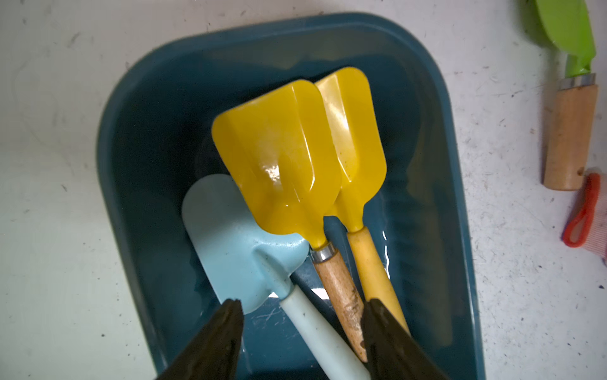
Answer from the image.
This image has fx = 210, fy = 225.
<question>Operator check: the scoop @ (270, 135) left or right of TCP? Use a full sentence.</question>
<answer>In the photo, the scoop @ (270, 135) is found to the left of the gripper.</answer>
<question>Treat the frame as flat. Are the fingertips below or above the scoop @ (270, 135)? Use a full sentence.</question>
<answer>The fingertips appear below the scoop @ (270, 135) in the frame.</answer>
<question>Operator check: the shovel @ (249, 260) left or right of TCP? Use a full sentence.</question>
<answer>In the photo, the shovel @ (249, 260) is found to the left of the gripper.</answer>
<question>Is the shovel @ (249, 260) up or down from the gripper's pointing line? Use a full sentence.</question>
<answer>In gripper coordinates, pointing straight at the shovel @ (249, 260) requires the gripper to move down.</answer>
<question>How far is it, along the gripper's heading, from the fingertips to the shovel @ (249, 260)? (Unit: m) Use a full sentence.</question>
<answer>The gripper's remaining advance to be level with the shovel @ (249, 260) is 0.051 m.</answer>
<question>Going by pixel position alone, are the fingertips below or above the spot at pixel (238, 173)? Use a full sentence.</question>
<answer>The fingertips appear below the spot at pixel (238, 173) in the image.</answer>
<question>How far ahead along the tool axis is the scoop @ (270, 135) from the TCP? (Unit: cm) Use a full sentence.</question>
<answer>Along where the gripper points, the separation between its tips and the scoop @ (270, 135) is 5.9 cm.</answer>
